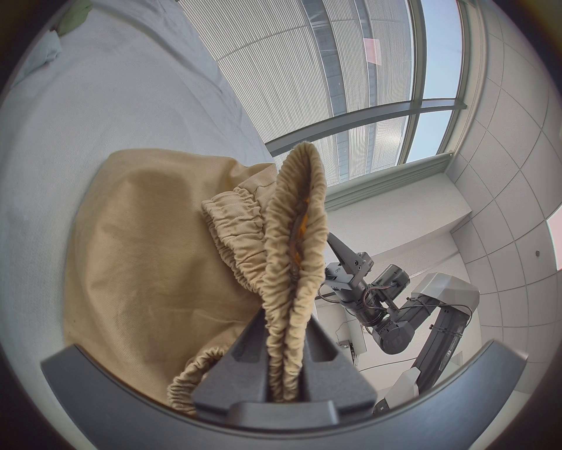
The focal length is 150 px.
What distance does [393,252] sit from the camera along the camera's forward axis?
5.510 feet

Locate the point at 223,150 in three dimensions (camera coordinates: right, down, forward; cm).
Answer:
(-16.0, -21.2, 38.4)

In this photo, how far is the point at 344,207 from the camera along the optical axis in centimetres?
198.6

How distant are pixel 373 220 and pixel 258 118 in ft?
5.820

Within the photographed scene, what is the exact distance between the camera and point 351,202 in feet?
6.368

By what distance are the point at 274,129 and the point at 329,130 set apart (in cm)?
47.6

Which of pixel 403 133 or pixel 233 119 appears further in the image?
pixel 403 133

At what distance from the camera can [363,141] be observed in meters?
1.318

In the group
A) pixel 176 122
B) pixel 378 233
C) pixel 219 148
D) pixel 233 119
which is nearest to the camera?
pixel 176 122

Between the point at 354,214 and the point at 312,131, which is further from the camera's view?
the point at 354,214

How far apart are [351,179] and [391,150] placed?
625 mm

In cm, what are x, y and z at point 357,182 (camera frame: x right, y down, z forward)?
(92.4, -51.9, 169.3)

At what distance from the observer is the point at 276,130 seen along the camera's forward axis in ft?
3.919

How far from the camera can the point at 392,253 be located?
169.1 cm

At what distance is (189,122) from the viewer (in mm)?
255

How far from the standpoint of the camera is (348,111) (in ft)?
3.615

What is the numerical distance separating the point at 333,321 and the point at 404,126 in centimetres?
282.2

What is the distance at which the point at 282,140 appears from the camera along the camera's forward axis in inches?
49.11

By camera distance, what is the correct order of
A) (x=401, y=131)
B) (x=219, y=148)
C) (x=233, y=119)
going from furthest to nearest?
(x=401, y=131) → (x=233, y=119) → (x=219, y=148)

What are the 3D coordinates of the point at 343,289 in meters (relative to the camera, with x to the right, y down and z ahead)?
(0.100, 0.102, 0.223)

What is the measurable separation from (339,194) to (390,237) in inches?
34.23

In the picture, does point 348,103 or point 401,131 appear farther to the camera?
point 401,131

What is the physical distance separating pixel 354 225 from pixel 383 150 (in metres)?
0.988
